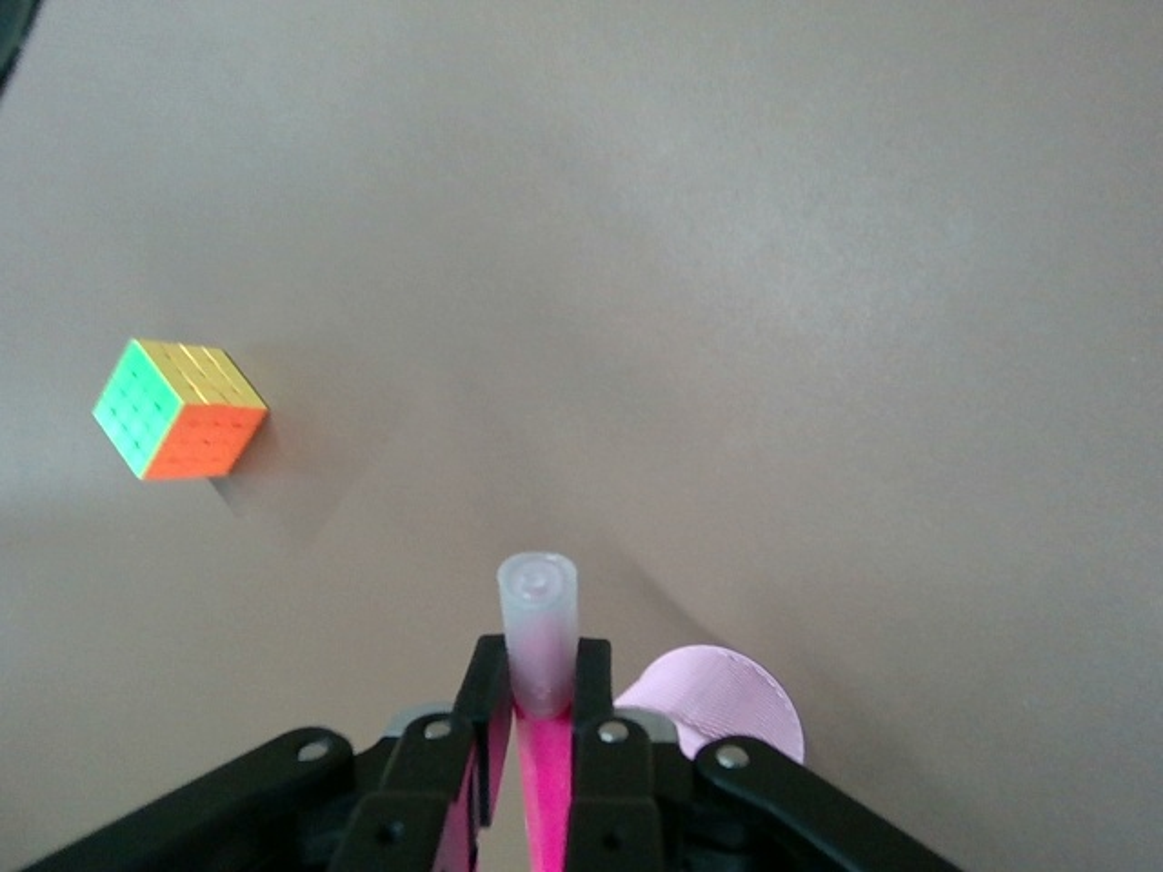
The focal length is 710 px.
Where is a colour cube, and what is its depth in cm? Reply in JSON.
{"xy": [178, 409], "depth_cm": 39.0}
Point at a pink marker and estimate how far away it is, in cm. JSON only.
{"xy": [538, 582], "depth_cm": 13.9}
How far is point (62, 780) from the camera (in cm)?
53.9
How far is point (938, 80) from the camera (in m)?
0.28
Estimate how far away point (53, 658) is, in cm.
54.2
